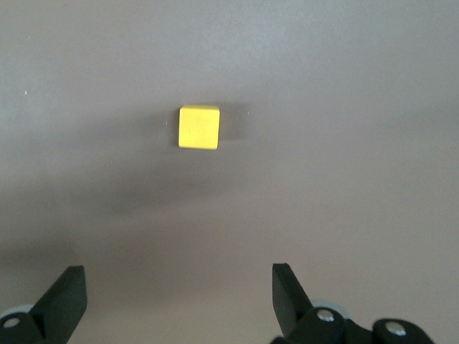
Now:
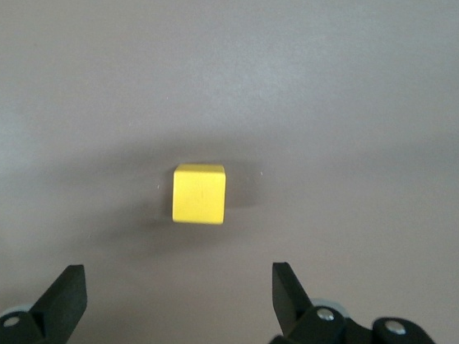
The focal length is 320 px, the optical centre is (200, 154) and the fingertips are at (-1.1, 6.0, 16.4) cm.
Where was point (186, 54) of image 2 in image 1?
[189, 14]
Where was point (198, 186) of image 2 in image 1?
[198, 119]
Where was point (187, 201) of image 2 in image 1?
[189, 131]
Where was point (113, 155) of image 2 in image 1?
[130, 97]
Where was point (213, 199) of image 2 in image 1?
[209, 130]
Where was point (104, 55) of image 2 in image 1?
[123, 14]
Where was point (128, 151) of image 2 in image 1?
[143, 93]
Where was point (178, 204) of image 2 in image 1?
[182, 133]
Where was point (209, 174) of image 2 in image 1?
[207, 110]
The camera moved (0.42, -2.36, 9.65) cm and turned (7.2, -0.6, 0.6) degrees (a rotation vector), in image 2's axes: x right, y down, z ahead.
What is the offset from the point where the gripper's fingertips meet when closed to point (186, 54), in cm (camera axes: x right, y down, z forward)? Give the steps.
In image 1: (189, 14)
Lens distortion: small
Without the rotation = (189, 14) rotated by (-7.2, 0.6, -0.6) degrees = (192, 60)
Parallax in x = 192 - 186 = 6 px, too small to triangulate
Estimated depth ≈ 33.8 cm
Right of the camera = (x - centre x) * depth / focal length = (186 - 200) * 33.8 / 320 = -1.5 cm
Down from the camera = (y - centre y) * depth / focal length = (54 - 154) * 33.8 / 320 = -10.6 cm
From the fingertips = (right, down, depth) - fingertips = (-1.5, -10.6, 33.8) - (-1.1, 6.0, 16.4) = (-0.4, -16.6, 17.4) cm
Would the fingertips close on that exact spot? no
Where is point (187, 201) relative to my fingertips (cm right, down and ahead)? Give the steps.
In image 1: (189, 131)
Lens distortion: small
Without the rotation = (189, 131) rotated by (-7.2, 0.6, -0.6) degrees = (192, 171)
Parallax in y = 171 - 201 = -30 px
Pixels from centre = 171 - 154 = 17 px
Depth = (focal length * move down - pixels from centre * move ahead) / parallax = (320 * (-2.36) - 17 * 9.65) / (-30) = (-755.2 - 164.05) / (-30) = -919.25 / (-30) = 30.6 cm
Right of the camera = (x - centre x) * depth / focal length = (187 - 200) * 30.6 / 320 = -1.2 cm
Down from the camera = (y - centre y) * depth / focal length = (201 - 154) * 30.6 / 320 = 4.5 cm
From the fingertips = (right, down, depth) - fingertips = (-1.2, 4.5, 30.6) - (-1.1, 6.0, 16.4) = (-0.1, -1.5, 14.2) cm
Would the fingertips close on that exact spot? no
